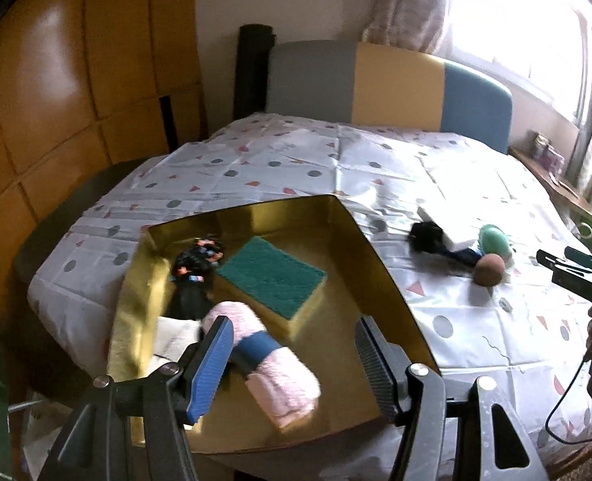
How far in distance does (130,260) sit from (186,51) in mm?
1307

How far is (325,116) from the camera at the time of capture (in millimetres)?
953

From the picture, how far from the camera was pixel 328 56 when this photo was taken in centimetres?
83.0

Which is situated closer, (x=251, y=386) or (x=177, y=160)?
(x=251, y=386)

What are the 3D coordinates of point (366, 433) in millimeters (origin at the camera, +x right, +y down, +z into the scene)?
(63, 169, 164)

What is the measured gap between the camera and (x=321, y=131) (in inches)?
27.90

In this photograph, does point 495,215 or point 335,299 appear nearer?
point 335,299

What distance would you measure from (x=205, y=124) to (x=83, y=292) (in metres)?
1.377

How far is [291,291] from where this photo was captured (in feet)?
0.802

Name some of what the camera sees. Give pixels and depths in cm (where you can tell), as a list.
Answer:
- shelf (544, 177)
- blue band (257, 350)
- gold box (384, 270): 23.7 cm
- green-and-yellow sponge (273, 276): 25.6 cm
- wooden cabinet (57, 92)

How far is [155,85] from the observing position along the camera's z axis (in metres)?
0.872

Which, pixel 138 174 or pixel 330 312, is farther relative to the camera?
pixel 138 174

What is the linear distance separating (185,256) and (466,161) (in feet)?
2.560

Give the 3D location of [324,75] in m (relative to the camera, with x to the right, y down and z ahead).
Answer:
(0.122, -0.691, 0.872)

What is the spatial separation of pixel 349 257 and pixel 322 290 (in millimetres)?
61

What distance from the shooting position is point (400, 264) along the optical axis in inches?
12.34

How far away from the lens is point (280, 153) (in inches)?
22.84

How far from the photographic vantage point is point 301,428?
0.569 feet
